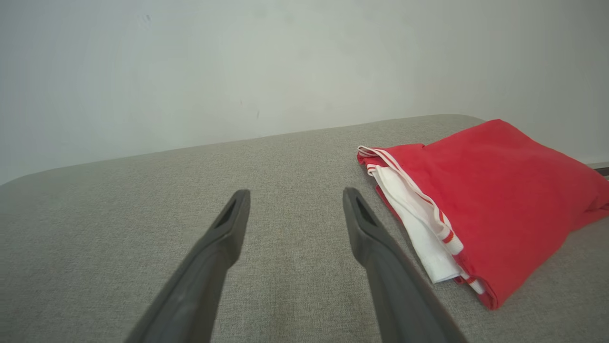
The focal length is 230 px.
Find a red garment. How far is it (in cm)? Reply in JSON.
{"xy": [516, 194], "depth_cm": 19.7}
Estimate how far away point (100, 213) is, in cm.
28.0
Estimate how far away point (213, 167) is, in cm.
34.4
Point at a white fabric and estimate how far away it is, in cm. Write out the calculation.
Location: (413, 210)
Edge pixels: (388, 167), (451, 278)
Size in the image = sqrt((451 - 388)^2 + (278 - 167)^2) = 128 px
Physical size ≈ 11.3 cm
Distance from the camera = focal length * physical size / size in the image = 230 * 11.3 / 128 = 20.3 cm
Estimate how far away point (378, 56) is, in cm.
53.4
